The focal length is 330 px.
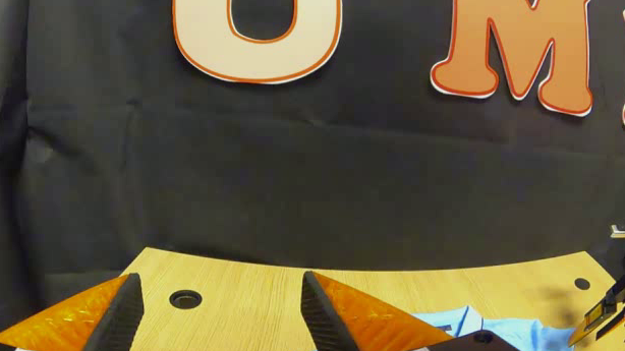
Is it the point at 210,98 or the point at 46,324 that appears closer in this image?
the point at 46,324

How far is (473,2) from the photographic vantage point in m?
0.374

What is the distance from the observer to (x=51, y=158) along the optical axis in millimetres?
444

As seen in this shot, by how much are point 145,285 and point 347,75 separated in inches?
20.80

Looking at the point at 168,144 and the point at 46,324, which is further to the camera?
the point at 168,144

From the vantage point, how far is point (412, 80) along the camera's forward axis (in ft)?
1.464

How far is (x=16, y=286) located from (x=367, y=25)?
2.630 feet

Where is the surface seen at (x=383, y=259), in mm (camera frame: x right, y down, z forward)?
(137, 174, 575)

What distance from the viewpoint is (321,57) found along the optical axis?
0.448 meters

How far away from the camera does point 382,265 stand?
57.9 centimetres

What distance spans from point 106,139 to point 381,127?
472 mm

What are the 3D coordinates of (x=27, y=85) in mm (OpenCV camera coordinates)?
(-479, -174, 380)

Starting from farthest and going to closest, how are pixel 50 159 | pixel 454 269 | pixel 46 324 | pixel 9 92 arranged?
pixel 454 269 > pixel 50 159 > pixel 9 92 > pixel 46 324

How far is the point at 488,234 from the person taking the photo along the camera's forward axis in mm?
524

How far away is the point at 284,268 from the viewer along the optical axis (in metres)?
0.619

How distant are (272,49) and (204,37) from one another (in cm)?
11.6

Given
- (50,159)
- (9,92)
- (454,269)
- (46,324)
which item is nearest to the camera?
(46,324)

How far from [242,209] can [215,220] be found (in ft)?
0.211

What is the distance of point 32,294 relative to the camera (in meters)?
0.431

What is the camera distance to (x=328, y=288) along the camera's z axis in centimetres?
13.9

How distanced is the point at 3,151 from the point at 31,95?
0.126 metres

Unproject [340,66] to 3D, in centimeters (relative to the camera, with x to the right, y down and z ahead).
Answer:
(4.7, -17.7, 45.1)
